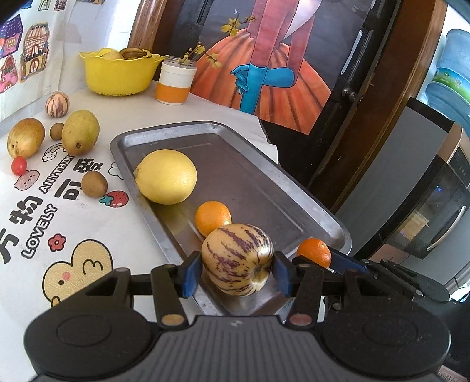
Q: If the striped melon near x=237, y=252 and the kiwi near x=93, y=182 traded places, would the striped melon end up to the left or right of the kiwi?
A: Left
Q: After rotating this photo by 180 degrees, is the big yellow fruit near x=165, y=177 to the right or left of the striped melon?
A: Right
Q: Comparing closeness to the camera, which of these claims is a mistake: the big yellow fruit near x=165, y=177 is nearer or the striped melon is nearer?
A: The big yellow fruit is nearer
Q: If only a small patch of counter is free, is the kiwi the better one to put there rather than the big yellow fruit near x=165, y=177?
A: Yes
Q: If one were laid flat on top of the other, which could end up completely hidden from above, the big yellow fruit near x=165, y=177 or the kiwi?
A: The kiwi
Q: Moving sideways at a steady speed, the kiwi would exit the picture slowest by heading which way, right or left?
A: Right
